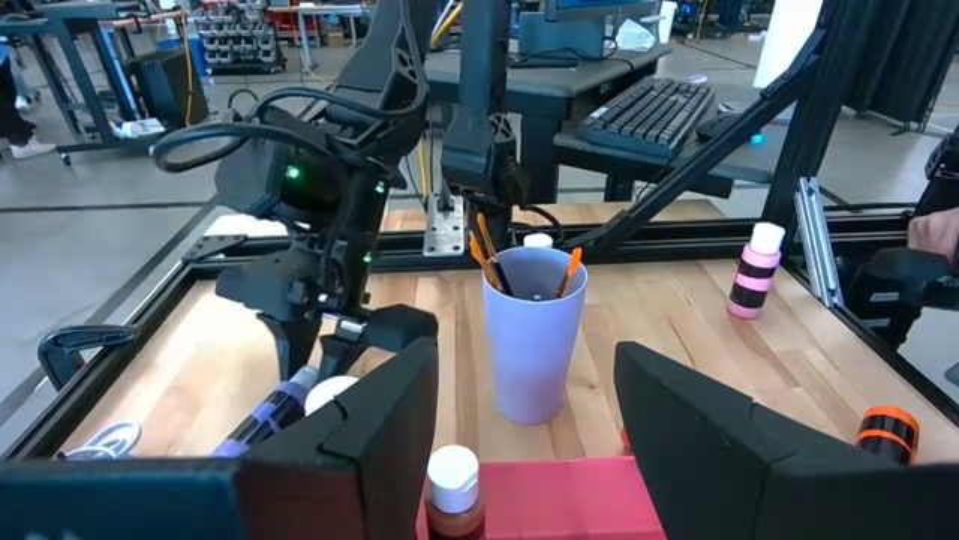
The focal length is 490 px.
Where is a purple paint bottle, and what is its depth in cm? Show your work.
Pixel: (760, 252)
Opposite edges: (742, 316), (771, 223)
Size in pixels = sqrt((771 - 742)^2 + (316 - 223)^2) = 97 px
Real size: about 10.0 cm
Depth = focal length * real size / size in pixels = 490 * 10.0 / 97 = 50.5 cm
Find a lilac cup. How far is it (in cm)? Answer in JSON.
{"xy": [531, 324], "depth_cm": 33.8}
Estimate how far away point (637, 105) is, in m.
0.882
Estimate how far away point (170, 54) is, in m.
3.545
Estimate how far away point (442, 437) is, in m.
0.389
